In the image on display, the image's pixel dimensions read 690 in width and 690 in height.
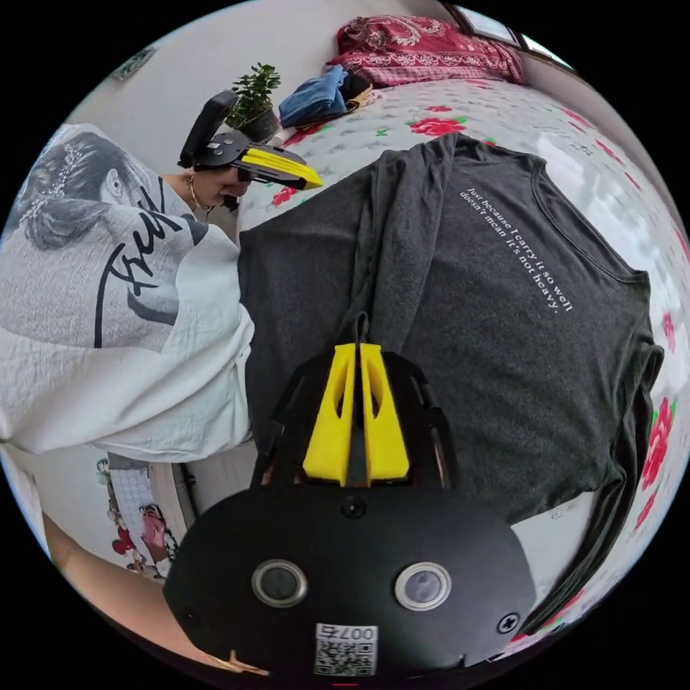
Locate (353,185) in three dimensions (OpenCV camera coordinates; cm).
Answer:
(1.1, -25.7, 24.5)

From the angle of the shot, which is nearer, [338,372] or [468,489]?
[338,372]

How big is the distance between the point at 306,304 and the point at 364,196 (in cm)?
17.9

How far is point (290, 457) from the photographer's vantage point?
0.203ft

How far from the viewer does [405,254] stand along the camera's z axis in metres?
0.191

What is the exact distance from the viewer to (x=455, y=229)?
0.595 ft

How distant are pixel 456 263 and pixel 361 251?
0.105 metres

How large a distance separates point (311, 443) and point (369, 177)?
346 mm

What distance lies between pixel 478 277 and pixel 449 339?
0.074 m

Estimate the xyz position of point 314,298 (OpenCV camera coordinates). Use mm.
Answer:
(-37, -63, 226)

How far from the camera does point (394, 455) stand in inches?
2.42

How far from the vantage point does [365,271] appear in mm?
211

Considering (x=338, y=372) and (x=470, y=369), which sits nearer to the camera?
(x=338, y=372)

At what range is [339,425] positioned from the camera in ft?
0.238

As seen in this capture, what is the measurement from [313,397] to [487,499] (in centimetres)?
20.1

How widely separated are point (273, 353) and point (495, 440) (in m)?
0.255

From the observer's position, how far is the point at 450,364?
0.175m

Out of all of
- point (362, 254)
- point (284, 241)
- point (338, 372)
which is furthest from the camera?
point (284, 241)

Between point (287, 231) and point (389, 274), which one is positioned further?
point (287, 231)

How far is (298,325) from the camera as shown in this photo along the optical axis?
0.226 m

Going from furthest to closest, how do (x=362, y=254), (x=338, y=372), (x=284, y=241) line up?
(x=284, y=241), (x=362, y=254), (x=338, y=372)

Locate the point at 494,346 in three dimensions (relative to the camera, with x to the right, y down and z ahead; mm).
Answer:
(142, -6, 160)

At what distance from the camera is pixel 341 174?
27.6 cm
